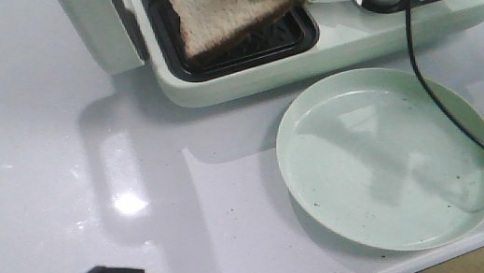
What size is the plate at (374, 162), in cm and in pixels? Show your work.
Physical size ≈ 18.1 cm
Edges: (306, 89), (455, 239)
Size in the image = √((455 - 306)² + (239 - 89)²) = 211 px
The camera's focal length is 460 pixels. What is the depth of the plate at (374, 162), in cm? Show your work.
Depth = focal length · physical size / size in the image = 460 · 18.1 / 211 = 39.5 cm
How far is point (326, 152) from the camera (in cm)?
40.6
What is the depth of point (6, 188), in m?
0.41
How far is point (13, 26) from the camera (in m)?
0.51
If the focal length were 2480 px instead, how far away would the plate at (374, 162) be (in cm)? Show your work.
Depth = focal length · physical size / size in the image = 2480 · 18.1 / 211 = 212.7 cm
